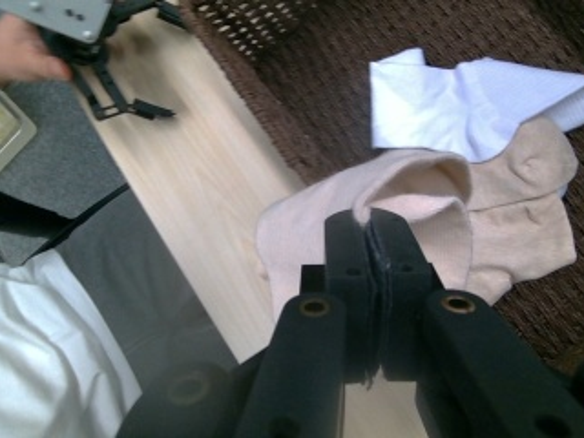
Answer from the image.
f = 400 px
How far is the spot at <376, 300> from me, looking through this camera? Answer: About 8.3 cm
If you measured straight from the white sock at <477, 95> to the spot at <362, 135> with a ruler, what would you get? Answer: About 10.3 cm
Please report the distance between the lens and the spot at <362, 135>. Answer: About 36.1 cm
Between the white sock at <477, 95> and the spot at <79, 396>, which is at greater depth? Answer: The spot at <79, 396>
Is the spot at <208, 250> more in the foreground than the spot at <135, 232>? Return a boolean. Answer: True
